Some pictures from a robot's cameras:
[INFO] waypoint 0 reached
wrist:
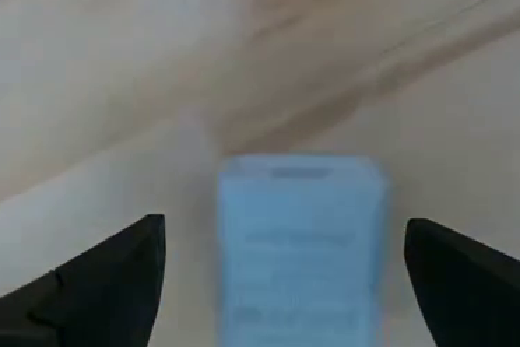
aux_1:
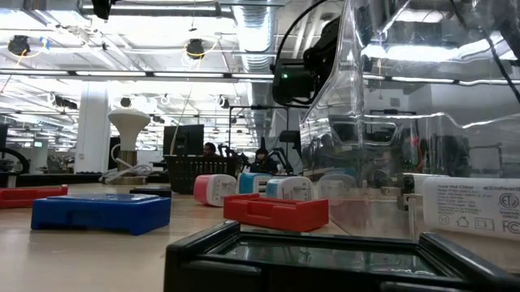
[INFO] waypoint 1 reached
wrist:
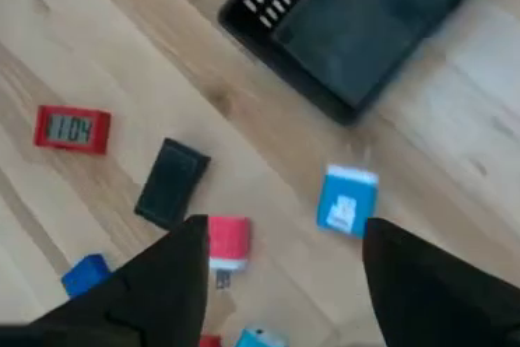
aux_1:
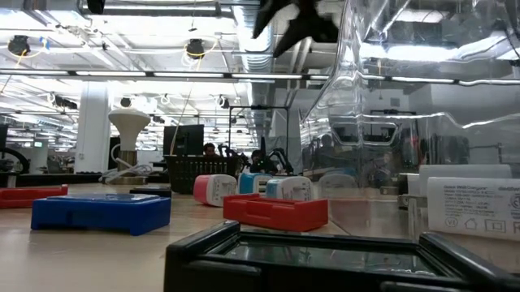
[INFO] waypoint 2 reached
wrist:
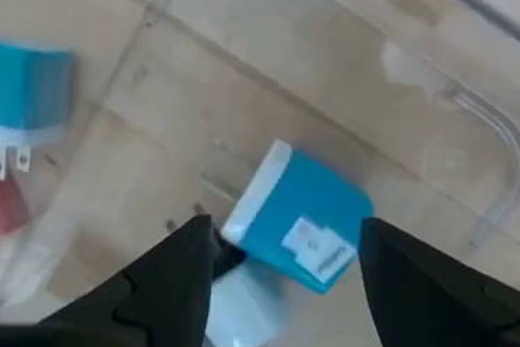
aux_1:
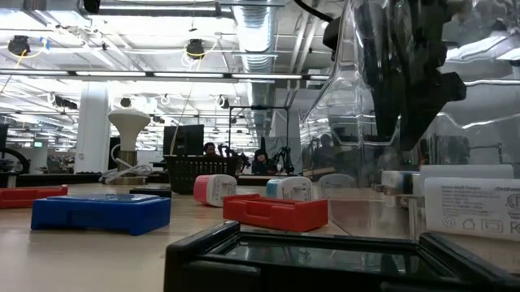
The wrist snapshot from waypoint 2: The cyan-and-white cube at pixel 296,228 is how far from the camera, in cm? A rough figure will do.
It's roughly 13 cm from the lens.
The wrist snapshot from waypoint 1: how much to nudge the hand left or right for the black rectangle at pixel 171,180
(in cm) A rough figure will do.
About 6 cm to the left, I think.
